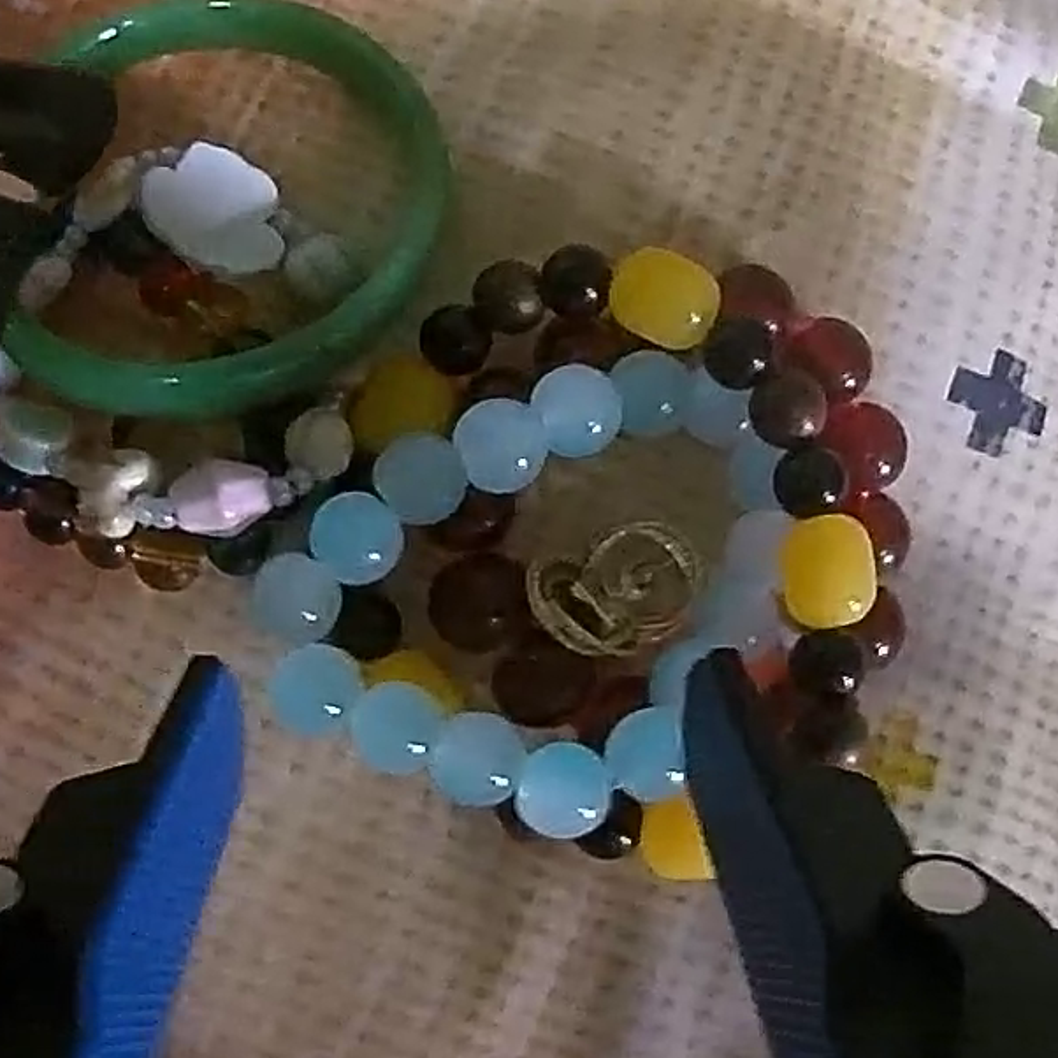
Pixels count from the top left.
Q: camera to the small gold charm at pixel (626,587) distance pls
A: 14.2 cm.
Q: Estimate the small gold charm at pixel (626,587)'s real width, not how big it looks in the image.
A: 1.6 cm.
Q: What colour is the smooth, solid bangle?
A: Green
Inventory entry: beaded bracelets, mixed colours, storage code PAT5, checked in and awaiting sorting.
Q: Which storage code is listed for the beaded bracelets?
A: The storage code listed for the beaded bracelets is PAT5.
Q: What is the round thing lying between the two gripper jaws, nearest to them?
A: It is a bracelet of pale blue beads.
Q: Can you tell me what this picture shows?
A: A gripper's two jaws reach toward a pile of beaded bracelets and a bangle lying on a patterned, woven-looking surface.
